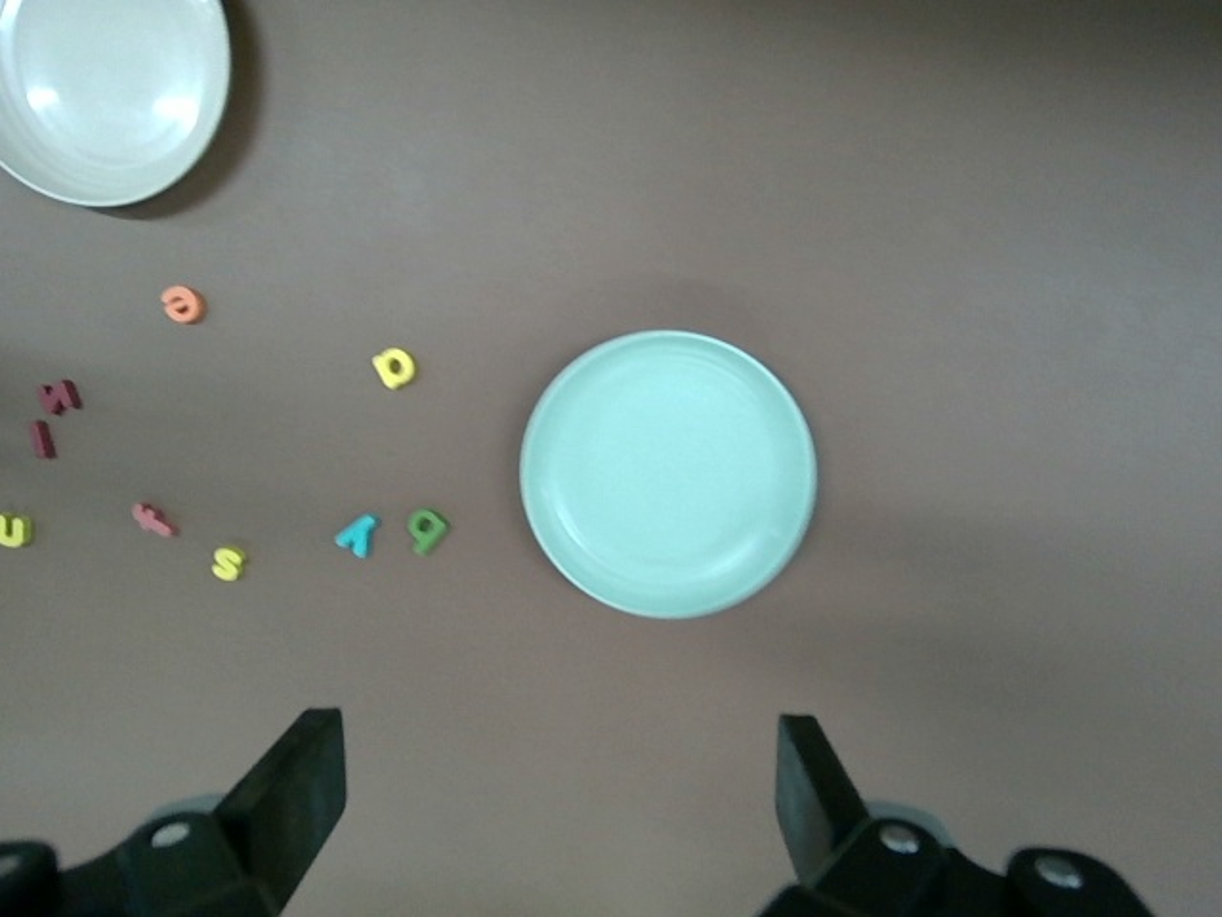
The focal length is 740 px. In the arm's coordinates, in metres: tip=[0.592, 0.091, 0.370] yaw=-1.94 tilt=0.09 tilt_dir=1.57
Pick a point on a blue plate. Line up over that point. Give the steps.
Blue plate: at (669, 449)
Going straight down, the gripper lands at: (640, 468)
Offset right in the image ≈ 0.021 m
Offset up in the image ≈ 0.012 m
Image right, in the arm's axes = (cos(yaw), sin(yaw)) = (cos(-1.94), sin(-1.94)) = (-0.361, -0.933)
Image up, in the arm's axes = (-sin(yaw), cos(yaw)) = (0.933, -0.361)
Move = offset right × image right + offset up × image up = 0.021 × (-0.361, -0.933) + 0.012 × (0.933, -0.361) = (0.004, -0.024) m
Target = tip + move = (0.592, 0.091) + (0.004, -0.024) = (0.596, 0.067) m
Distance to move = √(0.004² + (-0.024)²) = 0.024 m
Lined up to begin with (within 0.02 m)? 0.024 ≥ 0.02, so no
